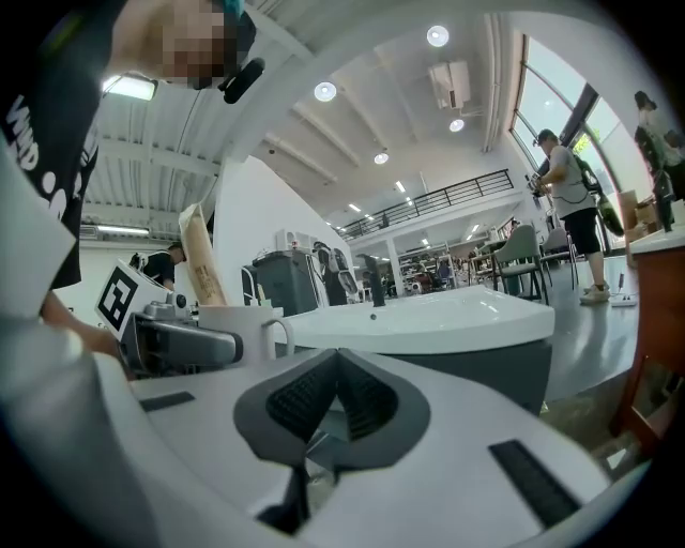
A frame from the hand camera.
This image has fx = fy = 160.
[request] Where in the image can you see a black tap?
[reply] (375, 289)
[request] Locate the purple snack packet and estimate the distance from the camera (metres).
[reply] I don't see a purple snack packet.
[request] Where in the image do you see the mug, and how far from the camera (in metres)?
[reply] (249, 331), 0.13 m
